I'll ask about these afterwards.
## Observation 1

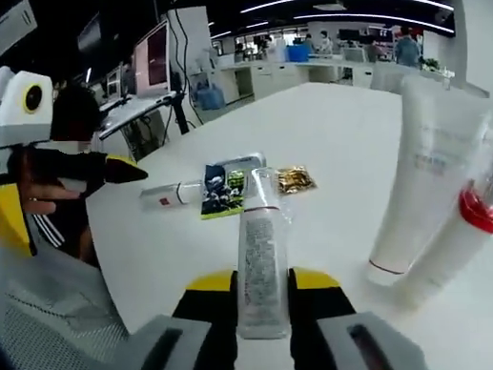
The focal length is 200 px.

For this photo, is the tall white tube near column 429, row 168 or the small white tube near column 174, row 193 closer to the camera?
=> the tall white tube
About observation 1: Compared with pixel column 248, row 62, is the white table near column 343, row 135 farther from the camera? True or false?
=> false
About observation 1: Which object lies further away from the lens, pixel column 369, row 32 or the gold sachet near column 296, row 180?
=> pixel column 369, row 32
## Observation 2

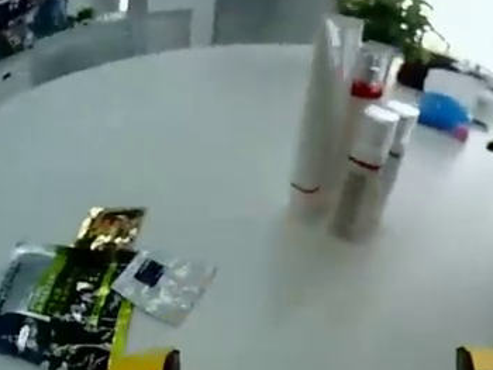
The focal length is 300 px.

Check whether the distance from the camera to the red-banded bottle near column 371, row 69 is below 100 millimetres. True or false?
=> false
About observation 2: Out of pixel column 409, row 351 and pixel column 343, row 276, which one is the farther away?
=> pixel column 343, row 276
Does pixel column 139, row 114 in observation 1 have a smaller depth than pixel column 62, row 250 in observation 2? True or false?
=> false
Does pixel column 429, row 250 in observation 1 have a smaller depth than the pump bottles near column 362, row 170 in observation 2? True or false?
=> true
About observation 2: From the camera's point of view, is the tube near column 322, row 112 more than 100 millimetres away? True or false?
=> true
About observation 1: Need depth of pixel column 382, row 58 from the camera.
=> 2743 millimetres
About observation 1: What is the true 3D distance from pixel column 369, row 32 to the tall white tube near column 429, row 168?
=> 5240 millimetres
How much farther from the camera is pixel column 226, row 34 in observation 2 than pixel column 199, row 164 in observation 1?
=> 2768 millimetres
